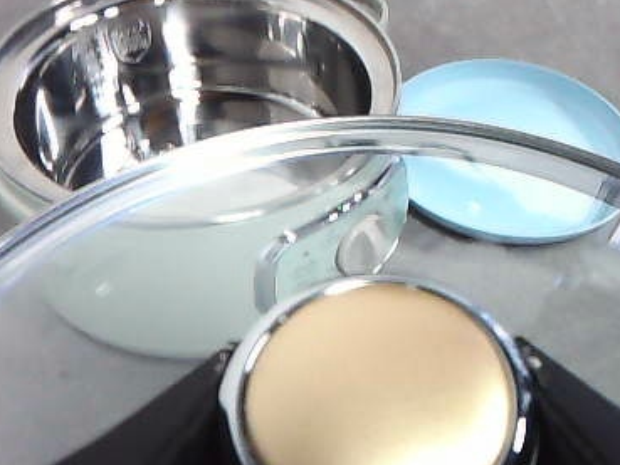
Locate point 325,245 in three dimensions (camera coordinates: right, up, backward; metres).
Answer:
(0.008, -0.007, -0.394)

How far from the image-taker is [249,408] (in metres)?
0.099

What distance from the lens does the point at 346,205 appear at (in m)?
0.389

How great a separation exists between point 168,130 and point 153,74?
0.129 feet

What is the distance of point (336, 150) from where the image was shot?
0.205 metres

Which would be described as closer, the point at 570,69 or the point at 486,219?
the point at 486,219

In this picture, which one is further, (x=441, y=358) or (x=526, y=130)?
(x=526, y=130)

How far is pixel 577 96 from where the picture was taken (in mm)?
613

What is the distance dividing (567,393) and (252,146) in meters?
0.113

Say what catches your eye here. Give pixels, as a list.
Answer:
- domed glass lid (382,417)

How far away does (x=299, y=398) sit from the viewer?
9.8 centimetres

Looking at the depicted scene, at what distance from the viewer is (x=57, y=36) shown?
491 mm

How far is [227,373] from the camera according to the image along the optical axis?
10.6cm

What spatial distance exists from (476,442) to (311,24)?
1.499 ft

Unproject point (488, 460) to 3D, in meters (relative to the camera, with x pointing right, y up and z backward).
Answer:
(0.021, -0.027, -0.091)

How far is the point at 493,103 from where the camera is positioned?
0.627 metres

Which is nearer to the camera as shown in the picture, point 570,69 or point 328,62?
point 328,62

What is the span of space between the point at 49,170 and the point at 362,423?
40.8cm
